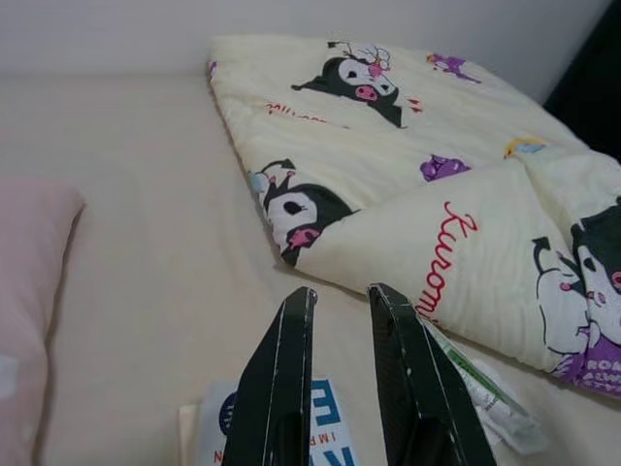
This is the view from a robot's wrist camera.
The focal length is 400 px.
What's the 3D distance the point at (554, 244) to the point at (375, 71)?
50.7cm.
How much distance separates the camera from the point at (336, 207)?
50.5cm.
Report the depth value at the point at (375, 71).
80.1cm.
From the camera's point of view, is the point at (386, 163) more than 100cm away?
No.
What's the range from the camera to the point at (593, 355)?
41.3cm.
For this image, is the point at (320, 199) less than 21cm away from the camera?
No.
